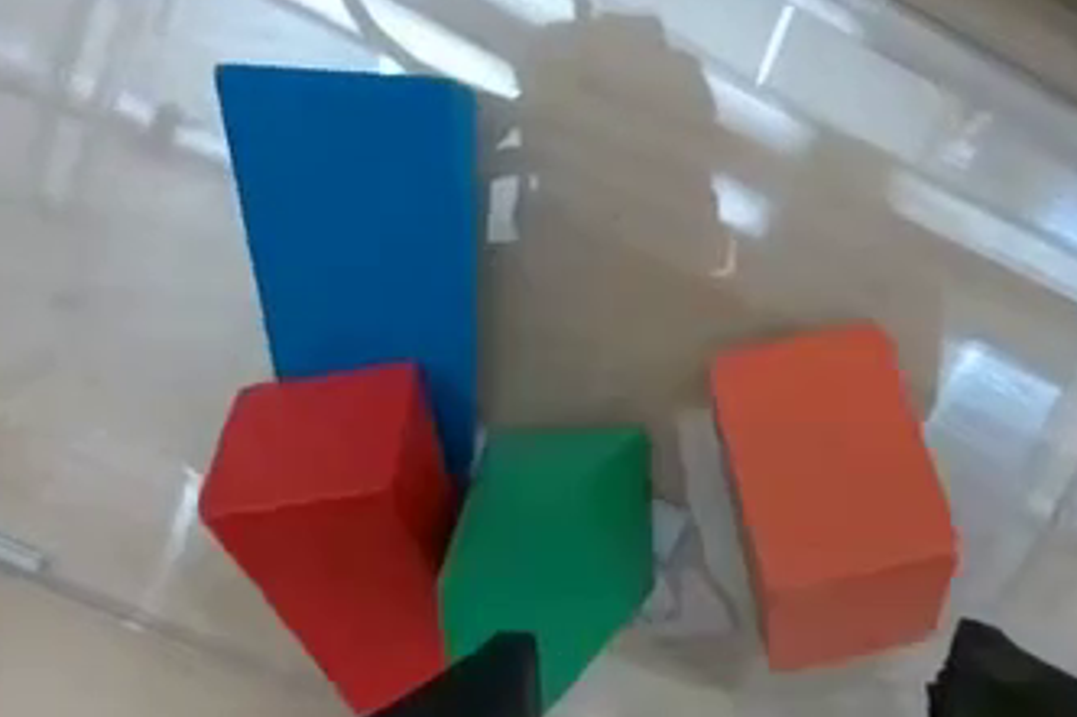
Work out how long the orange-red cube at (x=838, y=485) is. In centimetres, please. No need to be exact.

5 centimetres.

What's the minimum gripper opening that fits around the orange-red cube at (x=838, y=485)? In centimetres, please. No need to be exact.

3 centimetres.

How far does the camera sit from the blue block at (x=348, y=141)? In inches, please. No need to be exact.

6 inches.

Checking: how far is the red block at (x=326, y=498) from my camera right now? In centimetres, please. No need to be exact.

14 centimetres.

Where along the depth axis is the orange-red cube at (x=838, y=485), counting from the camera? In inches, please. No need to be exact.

6 inches.

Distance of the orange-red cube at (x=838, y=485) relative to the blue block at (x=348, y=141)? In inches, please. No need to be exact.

3 inches.

